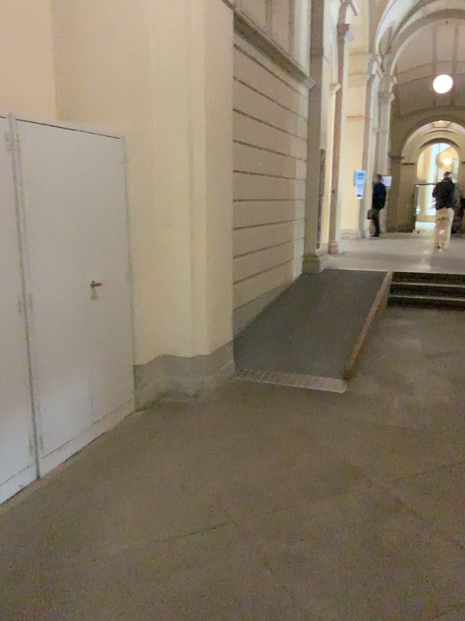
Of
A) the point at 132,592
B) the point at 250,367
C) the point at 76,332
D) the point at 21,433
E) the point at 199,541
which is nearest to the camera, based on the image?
the point at 132,592

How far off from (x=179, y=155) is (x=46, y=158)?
1193mm

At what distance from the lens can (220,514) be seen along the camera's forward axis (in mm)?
2591

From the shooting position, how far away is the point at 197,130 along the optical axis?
12.2 feet

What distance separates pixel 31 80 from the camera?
3.37 m

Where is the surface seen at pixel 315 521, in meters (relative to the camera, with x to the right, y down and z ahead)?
(0.39, 0.99, 2.54)

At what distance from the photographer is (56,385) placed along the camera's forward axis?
3.00 m

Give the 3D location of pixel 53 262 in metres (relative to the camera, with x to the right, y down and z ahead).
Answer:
(-0.97, -0.26, 2.90)

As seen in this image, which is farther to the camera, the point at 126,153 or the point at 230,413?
the point at 230,413

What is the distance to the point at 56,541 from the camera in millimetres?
2382

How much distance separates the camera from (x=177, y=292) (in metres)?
3.95

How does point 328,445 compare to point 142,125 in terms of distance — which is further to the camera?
point 142,125

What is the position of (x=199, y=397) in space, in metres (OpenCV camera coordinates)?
(-0.25, 0.66, 4.03)

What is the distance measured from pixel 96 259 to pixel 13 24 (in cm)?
147

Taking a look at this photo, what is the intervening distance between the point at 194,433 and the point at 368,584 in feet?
5.22

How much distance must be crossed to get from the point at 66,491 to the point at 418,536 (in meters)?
1.74

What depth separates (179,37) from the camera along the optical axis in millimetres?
3623

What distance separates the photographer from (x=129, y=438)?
340 centimetres

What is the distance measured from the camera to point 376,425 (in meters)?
3.61

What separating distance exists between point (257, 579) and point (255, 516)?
0.43m

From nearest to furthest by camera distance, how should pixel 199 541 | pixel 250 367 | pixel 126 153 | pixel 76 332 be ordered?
pixel 199 541 → pixel 76 332 → pixel 126 153 → pixel 250 367

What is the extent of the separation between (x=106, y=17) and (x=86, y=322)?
193cm

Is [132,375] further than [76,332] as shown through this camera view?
Yes
